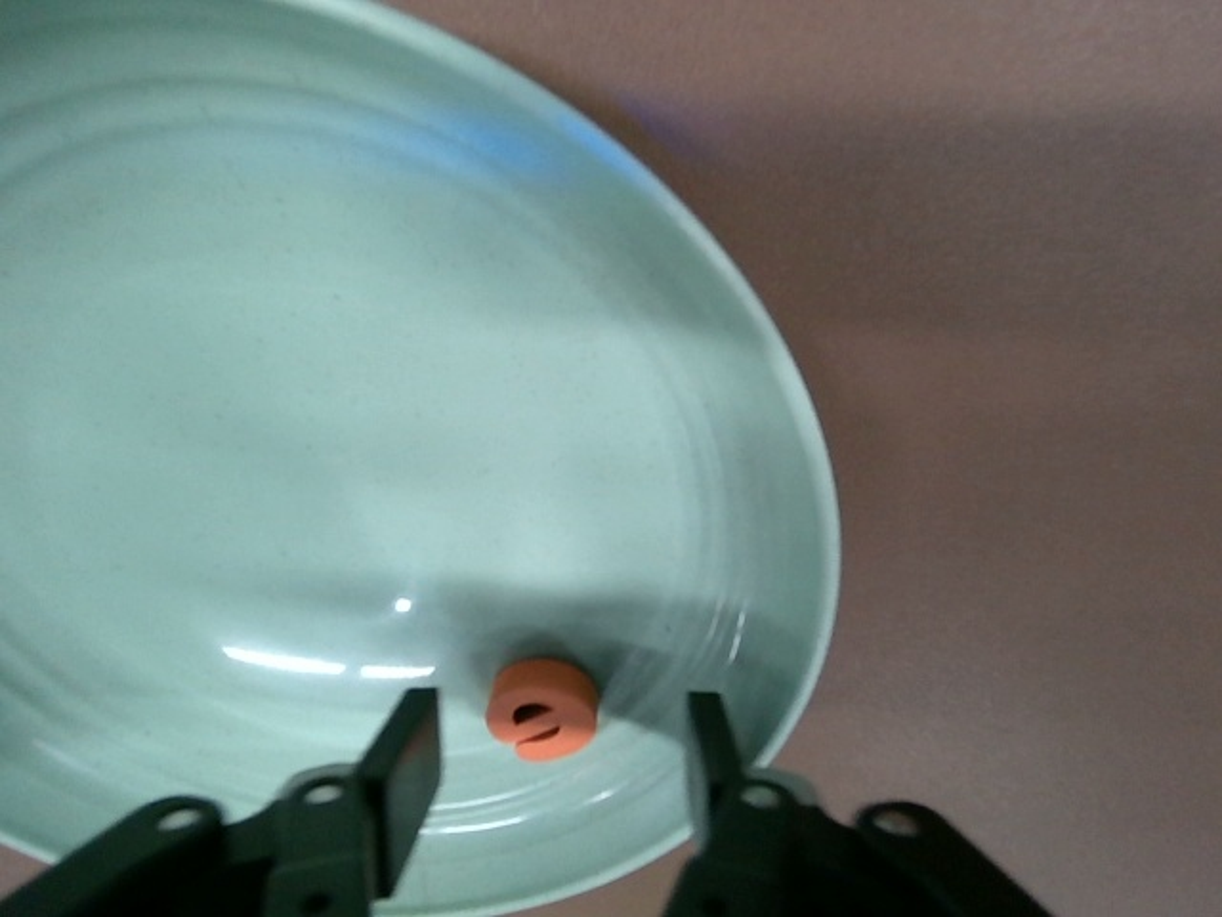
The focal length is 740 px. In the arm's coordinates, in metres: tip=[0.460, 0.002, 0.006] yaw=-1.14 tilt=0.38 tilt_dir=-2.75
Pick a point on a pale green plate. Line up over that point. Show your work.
Pale green plate: pixel (392, 396)
Spot straight below the gripper: (567, 725)
Offset right in the image ≈ -0.029 m
Offset up in the image ≈ 0.078 m
Image right, in the arm's axes = (cos(yaw), sin(yaw)) = (cos(-1.14), sin(-1.14)) = (0.418, -0.909)
Image up, in the arm's axes = (-sin(yaw), cos(yaw)) = (0.909, 0.418)
Move = offset right · image right + offset up · image up = -0.029 · (0.418, -0.909) + 0.078 · (0.909, 0.418) = (0.059, 0.059) m
Target = tip + move = (0.460, 0.002) + (0.059, 0.059) = (0.519, 0.061) m
Length of the move = √(0.059² + 0.059²) = 0.083 m
Lined up already (within 0.02 m)? 0.083 ≥ 0.02, so no
